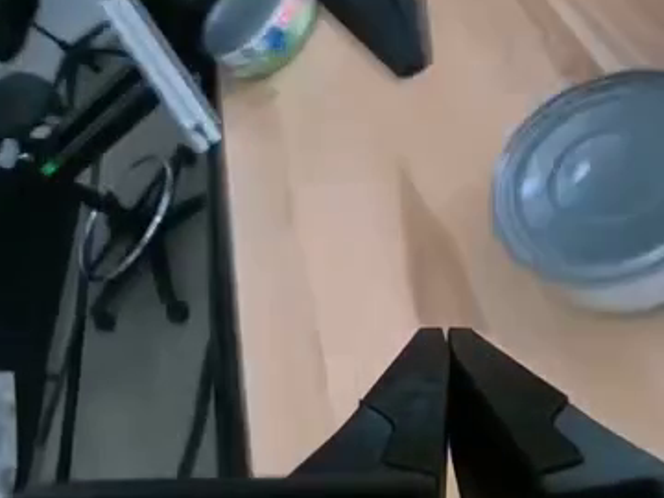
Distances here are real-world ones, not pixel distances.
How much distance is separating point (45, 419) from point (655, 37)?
2194 mm

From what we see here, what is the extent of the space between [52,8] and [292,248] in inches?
120.43

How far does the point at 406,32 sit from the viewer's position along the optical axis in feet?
0.502

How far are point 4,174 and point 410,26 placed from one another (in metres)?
0.544

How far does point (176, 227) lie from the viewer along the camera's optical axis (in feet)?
6.955

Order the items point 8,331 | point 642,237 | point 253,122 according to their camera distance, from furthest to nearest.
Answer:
point 8,331, point 253,122, point 642,237

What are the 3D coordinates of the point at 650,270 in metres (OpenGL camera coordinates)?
(0.097, -0.007, -0.174)

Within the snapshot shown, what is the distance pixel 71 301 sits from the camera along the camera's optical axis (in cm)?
230.1

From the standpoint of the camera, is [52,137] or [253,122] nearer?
[253,122]

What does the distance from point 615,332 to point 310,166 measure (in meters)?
0.211

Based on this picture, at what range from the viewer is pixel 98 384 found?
2.013 m

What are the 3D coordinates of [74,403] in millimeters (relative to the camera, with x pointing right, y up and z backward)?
(-839, -507, -2057)

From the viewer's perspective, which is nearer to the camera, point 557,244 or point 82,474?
point 557,244

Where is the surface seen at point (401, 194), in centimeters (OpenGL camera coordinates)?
(3.6, 2.8, -30.5)

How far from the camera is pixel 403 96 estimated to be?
338mm

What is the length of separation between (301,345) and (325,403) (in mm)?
36

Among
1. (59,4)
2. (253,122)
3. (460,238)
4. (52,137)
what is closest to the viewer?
(460,238)

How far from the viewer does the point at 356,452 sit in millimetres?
63

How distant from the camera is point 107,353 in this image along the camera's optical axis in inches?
81.29

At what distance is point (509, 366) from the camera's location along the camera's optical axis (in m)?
0.085

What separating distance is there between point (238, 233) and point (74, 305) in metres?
2.111

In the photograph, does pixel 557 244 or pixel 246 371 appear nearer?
pixel 557 244

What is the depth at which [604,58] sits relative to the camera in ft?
0.858
